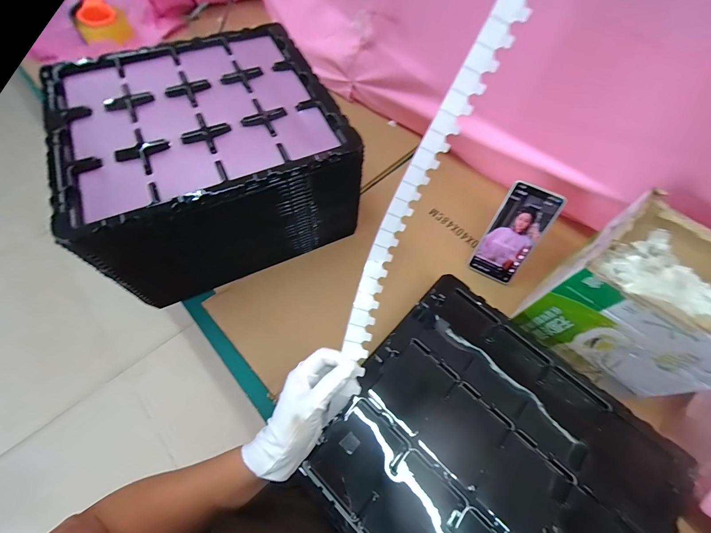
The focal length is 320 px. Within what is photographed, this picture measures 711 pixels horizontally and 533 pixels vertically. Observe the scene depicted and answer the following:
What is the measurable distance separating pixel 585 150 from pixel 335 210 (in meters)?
0.415

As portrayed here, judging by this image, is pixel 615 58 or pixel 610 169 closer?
pixel 615 58

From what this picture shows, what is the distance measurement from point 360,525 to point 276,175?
1.340 feet

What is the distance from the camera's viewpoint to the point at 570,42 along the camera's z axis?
0.450 metres

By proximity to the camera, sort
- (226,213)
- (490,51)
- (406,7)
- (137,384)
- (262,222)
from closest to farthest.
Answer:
(490,51) < (226,213) < (262,222) < (406,7) < (137,384)

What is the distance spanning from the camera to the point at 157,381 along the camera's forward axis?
1.153 metres

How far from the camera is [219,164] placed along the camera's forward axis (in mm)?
403

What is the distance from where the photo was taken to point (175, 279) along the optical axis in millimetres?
470

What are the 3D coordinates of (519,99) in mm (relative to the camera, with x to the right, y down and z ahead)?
(263, -268, 512)

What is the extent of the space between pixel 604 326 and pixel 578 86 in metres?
0.354

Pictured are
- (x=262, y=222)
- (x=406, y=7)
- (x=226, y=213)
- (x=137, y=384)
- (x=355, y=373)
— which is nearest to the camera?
(x=355, y=373)

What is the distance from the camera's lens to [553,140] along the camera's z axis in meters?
0.528

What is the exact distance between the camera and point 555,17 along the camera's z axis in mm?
438

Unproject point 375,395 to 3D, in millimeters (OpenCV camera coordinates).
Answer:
(25, 166, 408)

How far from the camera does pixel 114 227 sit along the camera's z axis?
0.349 m

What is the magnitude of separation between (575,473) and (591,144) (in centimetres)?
47.1

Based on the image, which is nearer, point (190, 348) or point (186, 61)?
point (186, 61)

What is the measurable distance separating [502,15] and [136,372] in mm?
1363

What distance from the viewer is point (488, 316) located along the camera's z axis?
46.3 centimetres

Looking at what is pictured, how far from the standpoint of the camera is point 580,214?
0.562m

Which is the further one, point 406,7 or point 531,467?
point 406,7

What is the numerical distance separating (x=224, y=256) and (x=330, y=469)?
0.324m

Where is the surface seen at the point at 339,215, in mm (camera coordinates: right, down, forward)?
(-26, -83, 517)
